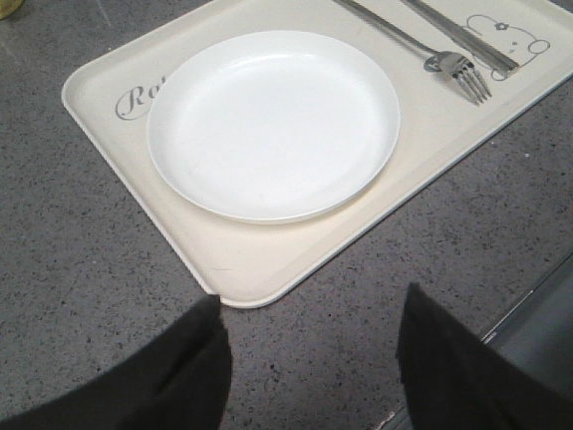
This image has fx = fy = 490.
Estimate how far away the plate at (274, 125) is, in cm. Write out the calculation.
Actual span ≈ 18.3 cm
Edges: (147, 126), (399, 126)
Span in the image = 399 - 147 = 252 px
Depth = focal length · actual span / span in the image = 490 · 18.3 / 252 = 35.6 cm
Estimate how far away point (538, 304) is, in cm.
29.2
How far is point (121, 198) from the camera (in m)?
0.35
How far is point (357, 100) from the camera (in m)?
0.38
